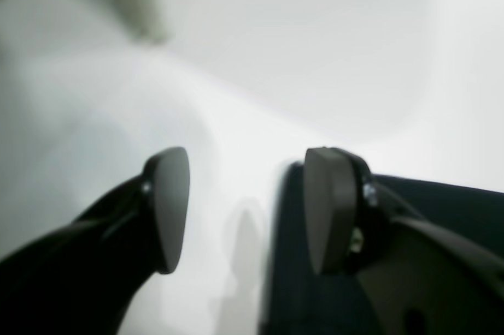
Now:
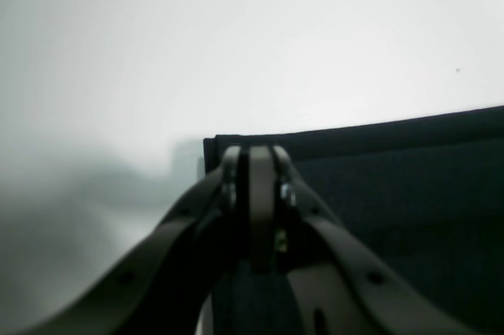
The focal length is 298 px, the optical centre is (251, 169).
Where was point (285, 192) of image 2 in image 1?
on the gripper
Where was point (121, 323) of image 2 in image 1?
on the gripper
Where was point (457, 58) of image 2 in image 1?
out of view
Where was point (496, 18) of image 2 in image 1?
out of view
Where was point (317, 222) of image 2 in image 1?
on the gripper
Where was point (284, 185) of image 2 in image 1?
on the gripper
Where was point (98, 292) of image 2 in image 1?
on the gripper
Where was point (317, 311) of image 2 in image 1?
on the gripper
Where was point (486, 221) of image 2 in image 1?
out of view
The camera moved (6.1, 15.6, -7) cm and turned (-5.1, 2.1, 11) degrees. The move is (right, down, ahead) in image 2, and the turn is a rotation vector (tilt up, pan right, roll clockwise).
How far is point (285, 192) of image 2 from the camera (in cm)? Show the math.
Same point in image 1: it moves with the camera, so can't triangulate
Depth ≈ 9.5 cm
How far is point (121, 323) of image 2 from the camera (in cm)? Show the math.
Same point in image 1: it moves with the camera, so can't triangulate
Depth ≈ 5.0 cm
